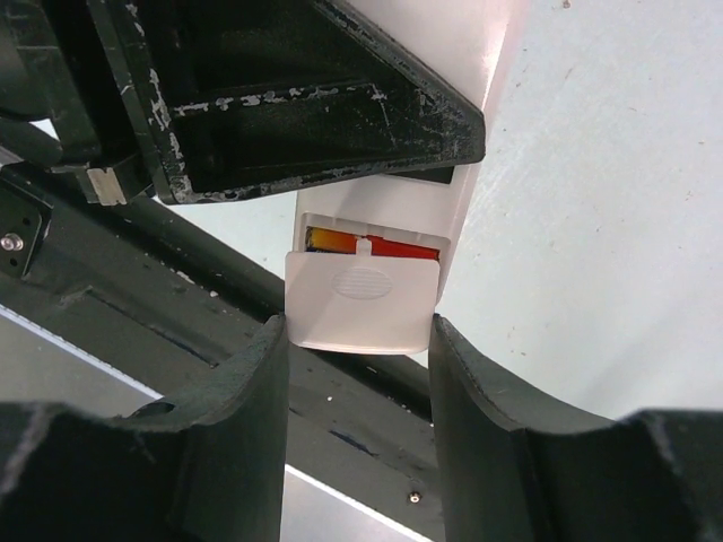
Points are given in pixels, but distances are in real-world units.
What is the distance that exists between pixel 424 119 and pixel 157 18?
0.067 m

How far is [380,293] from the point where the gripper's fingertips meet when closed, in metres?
0.015

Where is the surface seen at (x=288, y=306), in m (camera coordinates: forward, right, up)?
(0.141, -0.025, -0.010)

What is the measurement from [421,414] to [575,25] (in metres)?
0.300

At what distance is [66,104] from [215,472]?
90 millimetres

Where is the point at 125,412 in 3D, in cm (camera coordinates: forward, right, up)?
(40.6, -22.3, -12.9)

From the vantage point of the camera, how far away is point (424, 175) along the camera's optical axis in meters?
0.130

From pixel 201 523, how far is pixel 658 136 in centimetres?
31.6

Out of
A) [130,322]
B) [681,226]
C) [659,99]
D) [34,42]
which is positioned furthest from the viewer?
[130,322]

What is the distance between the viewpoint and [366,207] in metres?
0.135

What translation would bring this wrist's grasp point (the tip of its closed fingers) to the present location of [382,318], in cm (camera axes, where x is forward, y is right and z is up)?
(-0.7, 0.6, 0.2)

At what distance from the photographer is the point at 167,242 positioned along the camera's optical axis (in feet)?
1.117

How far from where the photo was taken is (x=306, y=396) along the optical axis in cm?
37.8

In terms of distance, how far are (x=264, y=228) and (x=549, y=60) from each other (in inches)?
8.46

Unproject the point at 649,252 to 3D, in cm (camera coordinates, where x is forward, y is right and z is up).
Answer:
(30.1, 19.4, 1.5)

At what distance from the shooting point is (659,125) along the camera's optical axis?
26.9 cm

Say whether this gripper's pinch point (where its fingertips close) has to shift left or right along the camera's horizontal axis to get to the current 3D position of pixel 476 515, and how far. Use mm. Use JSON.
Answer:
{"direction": "right", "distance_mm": 22}

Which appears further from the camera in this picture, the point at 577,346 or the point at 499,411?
the point at 577,346

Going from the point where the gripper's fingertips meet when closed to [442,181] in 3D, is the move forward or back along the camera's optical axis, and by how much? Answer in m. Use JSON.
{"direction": "back", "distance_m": 0.019}

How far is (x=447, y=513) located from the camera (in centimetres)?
10.8

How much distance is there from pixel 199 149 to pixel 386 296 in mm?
69

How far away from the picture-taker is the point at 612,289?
31.4 cm

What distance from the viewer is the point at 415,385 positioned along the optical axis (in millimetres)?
372

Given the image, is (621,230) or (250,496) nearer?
(250,496)

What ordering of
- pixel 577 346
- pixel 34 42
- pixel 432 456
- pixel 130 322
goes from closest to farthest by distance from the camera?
pixel 34 42, pixel 577 346, pixel 130 322, pixel 432 456

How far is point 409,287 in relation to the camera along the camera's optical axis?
140 millimetres

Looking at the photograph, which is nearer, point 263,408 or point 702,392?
point 263,408
